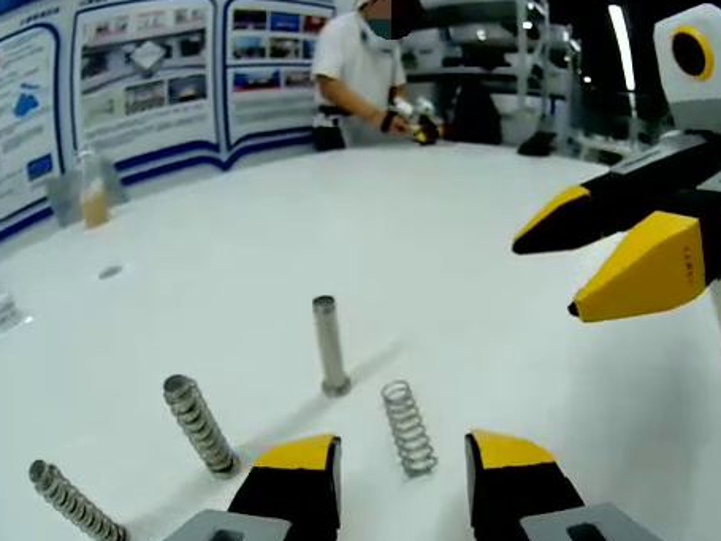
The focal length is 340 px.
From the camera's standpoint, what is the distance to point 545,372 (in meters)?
0.18

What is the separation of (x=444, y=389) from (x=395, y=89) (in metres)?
1.61

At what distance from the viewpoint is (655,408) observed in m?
0.13

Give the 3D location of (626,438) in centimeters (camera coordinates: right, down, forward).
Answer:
(13.8, 9.0, 11.9)

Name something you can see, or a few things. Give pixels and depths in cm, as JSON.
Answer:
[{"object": "loose spring", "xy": [408, 430], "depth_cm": 14.5}]

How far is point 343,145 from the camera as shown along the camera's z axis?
4.527 ft

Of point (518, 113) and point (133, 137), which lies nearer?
point (133, 137)

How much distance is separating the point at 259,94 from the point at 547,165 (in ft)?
6.38

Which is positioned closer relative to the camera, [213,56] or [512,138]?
[213,56]

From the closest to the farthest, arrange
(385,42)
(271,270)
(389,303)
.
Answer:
(389,303) < (271,270) < (385,42)

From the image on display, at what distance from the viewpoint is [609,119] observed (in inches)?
142.35

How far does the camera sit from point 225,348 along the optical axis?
0.726 ft

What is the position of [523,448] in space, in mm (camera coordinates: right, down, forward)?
(49, 55, 84)

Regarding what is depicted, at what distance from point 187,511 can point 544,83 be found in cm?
345.2

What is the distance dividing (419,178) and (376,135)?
2.805 ft

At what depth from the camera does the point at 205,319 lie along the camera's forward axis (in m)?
0.25

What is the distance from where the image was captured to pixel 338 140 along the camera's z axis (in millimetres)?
1380

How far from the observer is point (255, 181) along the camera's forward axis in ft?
2.60
